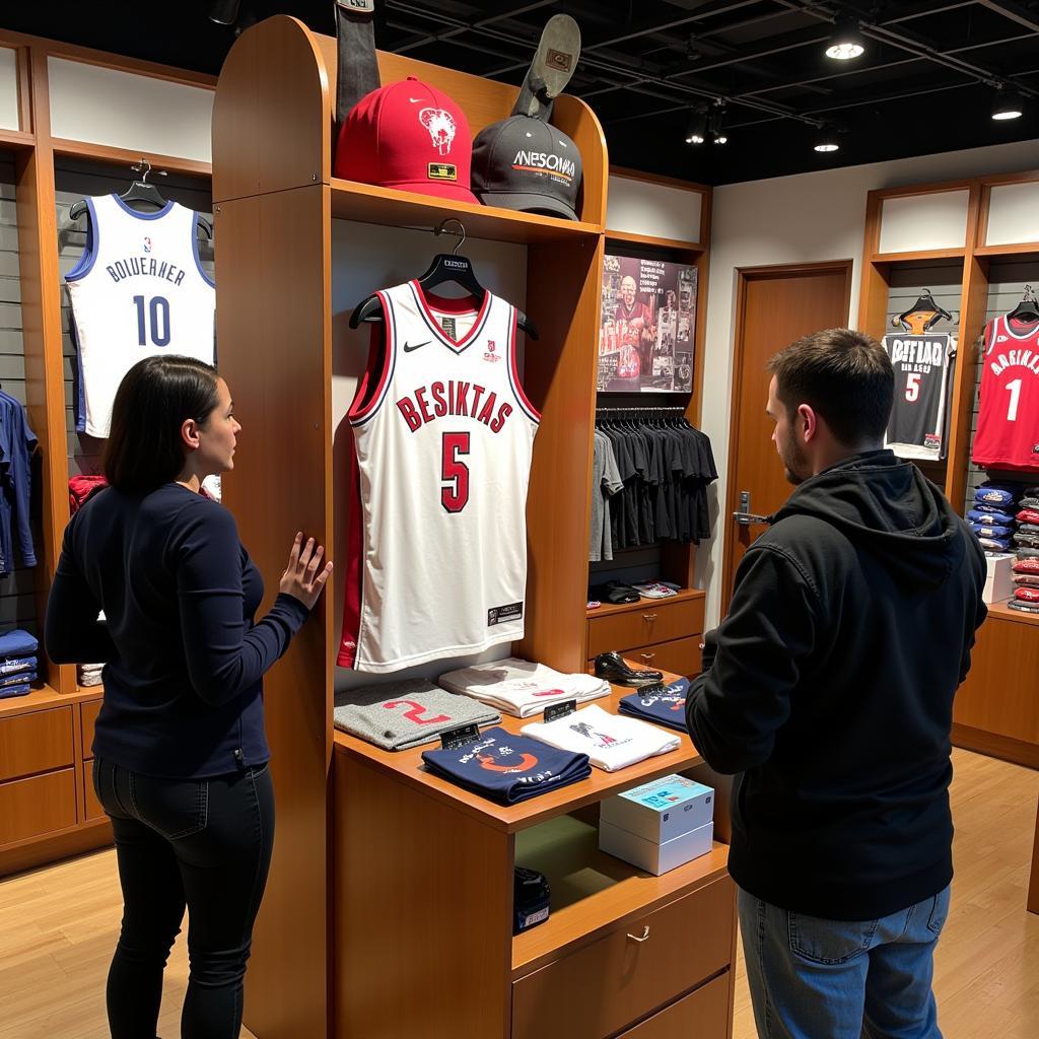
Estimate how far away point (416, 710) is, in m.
2.36
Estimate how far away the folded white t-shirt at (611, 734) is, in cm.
228.3
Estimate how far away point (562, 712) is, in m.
2.42
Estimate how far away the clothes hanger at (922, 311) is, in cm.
510.9
